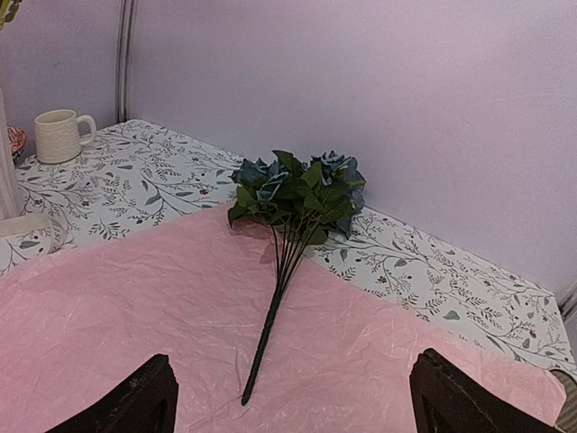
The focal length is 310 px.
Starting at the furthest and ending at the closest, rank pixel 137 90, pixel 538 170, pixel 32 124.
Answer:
pixel 137 90 > pixel 32 124 > pixel 538 170

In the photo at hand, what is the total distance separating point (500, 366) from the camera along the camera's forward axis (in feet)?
0.987

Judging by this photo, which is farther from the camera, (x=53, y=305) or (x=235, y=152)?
(x=235, y=152)

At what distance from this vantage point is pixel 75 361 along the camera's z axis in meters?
0.216

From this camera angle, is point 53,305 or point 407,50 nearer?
point 53,305

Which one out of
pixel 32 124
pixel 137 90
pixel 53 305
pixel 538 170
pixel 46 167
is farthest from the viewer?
pixel 137 90

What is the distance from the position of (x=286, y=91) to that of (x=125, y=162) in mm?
340

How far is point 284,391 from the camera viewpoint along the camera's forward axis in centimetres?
25.4

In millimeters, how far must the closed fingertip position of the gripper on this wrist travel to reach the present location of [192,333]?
225

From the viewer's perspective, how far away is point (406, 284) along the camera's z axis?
1.368ft

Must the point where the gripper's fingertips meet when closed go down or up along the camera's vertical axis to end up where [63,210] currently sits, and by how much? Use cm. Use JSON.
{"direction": "up", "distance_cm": 5.9}

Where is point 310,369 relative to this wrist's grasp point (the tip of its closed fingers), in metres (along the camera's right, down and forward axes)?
(0.019, 0.101, 0.185)

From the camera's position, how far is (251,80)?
56.6 centimetres

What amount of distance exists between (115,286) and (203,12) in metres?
0.559

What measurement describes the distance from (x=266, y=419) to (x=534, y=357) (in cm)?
40.0

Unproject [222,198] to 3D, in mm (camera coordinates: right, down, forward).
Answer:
(-112, -26, 503)

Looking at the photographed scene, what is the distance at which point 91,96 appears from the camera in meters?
0.633

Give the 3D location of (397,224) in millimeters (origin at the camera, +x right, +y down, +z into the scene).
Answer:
(202, 18, 554)

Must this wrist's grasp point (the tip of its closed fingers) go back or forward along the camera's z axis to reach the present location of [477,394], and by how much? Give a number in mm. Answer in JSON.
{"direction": "back", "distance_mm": 34}

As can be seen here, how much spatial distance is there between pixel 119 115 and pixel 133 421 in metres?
0.867

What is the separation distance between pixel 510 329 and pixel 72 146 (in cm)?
84.4

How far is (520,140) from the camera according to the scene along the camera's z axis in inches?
15.84

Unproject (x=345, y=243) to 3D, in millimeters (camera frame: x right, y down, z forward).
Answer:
(87, 44, 474)

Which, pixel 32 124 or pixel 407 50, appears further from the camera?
pixel 32 124

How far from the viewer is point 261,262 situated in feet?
1.306

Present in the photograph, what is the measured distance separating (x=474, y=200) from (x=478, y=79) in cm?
21.2

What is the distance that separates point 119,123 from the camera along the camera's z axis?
2.446ft
